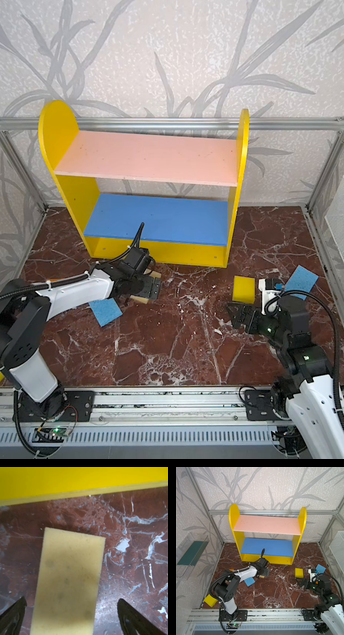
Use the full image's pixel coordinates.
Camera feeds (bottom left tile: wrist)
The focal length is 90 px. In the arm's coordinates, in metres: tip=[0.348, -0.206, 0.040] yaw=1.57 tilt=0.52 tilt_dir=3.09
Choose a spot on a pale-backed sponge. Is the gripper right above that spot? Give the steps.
Pale-backed sponge: pixel (70, 565)
Where the gripper would land: (69, 600)
Offset right in the picture ≈ 0.001 m
Offset up in the picture ≈ 0.035 m
Picture right, in the arm's axes = (cos(yaw), sin(yaw)) = (cos(1.57), sin(1.57)) = (0.001, 1.000)
Picture up, in the arm's axes = (-sin(yaw), cos(yaw)) = (-1.000, 0.001)
Move = offset right * picture right + offset up * picture up = 0.001 * (0.001, 1.000) + 0.035 * (-1.000, 0.001) = (-0.035, 0.001) m
New position = tip + move = (0.348, -0.206) + (-0.035, 0.001) = (0.313, -0.205) m
Distance to move = sqrt((-0.035)^2 + 0.001^2) = 0.035 m
Lined up (within 0.02 m)? 0.035 >= 0.02, so no
